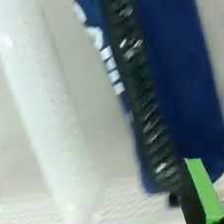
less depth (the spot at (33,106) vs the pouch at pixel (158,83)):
The pouch at pixel (158,83).
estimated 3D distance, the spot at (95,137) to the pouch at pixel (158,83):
132 mm.
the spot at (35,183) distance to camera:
376 mm.
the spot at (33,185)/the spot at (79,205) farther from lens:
The spot at (33,185).
